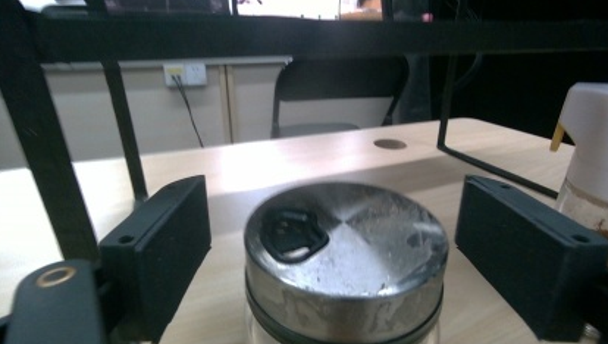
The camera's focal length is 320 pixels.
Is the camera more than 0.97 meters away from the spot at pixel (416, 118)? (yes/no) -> Yes.
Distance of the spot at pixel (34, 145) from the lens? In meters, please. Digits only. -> 0.15
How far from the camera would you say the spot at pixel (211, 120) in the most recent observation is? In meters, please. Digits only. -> 1.57
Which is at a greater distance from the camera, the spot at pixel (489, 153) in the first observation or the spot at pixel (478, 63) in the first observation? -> spot at pixel (478, 63) in the first observation
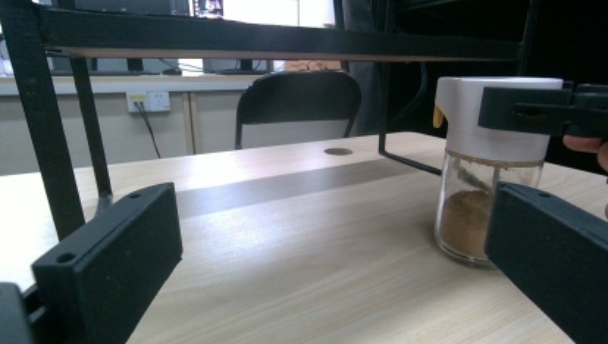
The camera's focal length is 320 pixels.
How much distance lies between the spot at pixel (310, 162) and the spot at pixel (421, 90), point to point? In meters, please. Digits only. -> 1.13
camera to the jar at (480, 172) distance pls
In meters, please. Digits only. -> 0.26
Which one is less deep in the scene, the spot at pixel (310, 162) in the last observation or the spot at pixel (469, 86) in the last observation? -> spot at pixel (469, 86) in the last observation
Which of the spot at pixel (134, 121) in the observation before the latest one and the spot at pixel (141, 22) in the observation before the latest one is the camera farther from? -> spot at pixel (134, 121) in the observation before the latest one
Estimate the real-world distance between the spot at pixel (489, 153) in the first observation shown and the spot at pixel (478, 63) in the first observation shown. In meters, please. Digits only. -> 1.00
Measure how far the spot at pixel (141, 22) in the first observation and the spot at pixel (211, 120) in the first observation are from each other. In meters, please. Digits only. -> 1.46
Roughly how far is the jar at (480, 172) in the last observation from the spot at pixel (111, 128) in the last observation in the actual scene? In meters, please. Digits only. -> 1.54
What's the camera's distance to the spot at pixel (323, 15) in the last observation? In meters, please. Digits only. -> 2.02
